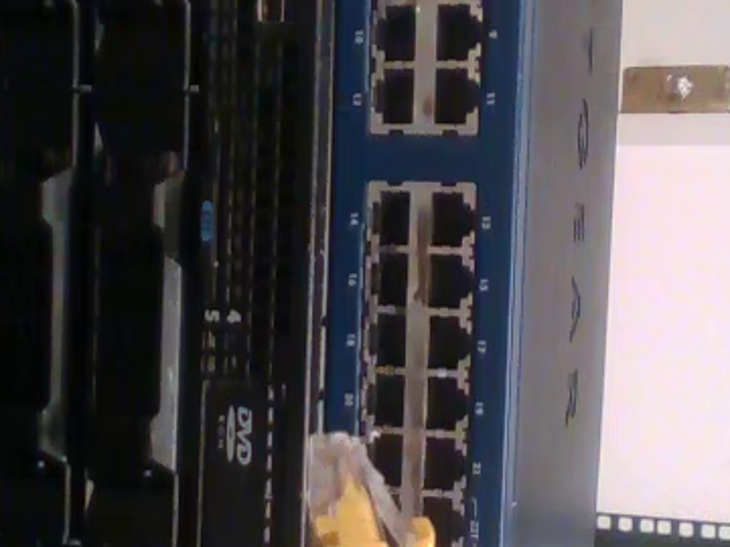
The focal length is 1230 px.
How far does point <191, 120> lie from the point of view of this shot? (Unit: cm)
Maybe 29.0 cm.

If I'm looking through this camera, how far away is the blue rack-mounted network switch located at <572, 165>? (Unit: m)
The camera is 0.364 m from the blue rack-mounted network switch located at <572, 165>.

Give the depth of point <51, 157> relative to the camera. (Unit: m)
I'd estimate 0.295 m.

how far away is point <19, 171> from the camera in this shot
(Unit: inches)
I'd say 11.7 in.

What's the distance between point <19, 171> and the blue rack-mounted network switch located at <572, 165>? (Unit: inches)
Roughly 6.2 in.

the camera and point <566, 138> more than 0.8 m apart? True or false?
False.

